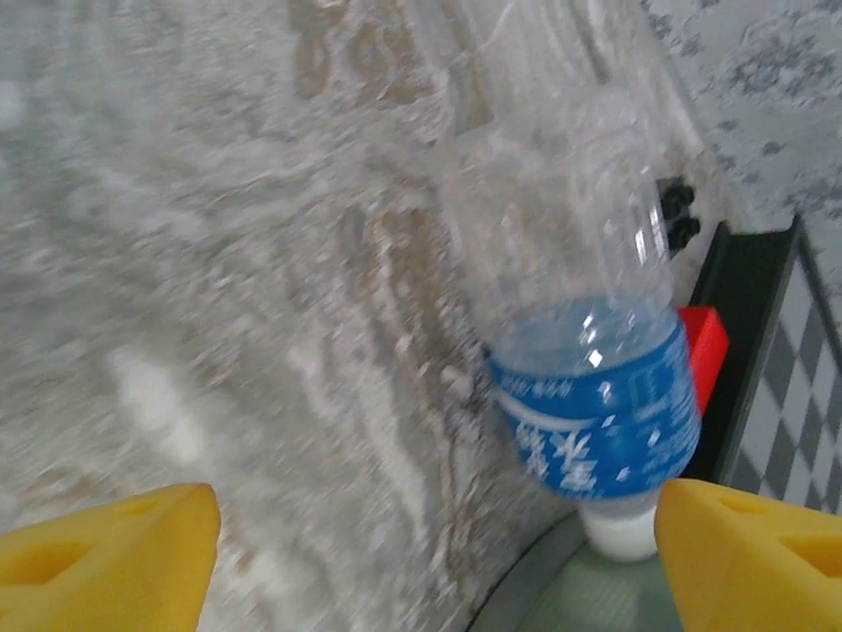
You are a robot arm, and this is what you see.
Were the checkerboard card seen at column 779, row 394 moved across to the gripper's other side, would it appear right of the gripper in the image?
no

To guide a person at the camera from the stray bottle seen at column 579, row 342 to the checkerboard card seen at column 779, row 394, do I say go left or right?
right

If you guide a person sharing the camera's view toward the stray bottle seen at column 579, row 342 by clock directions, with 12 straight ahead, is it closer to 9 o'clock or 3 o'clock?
3 o'clock

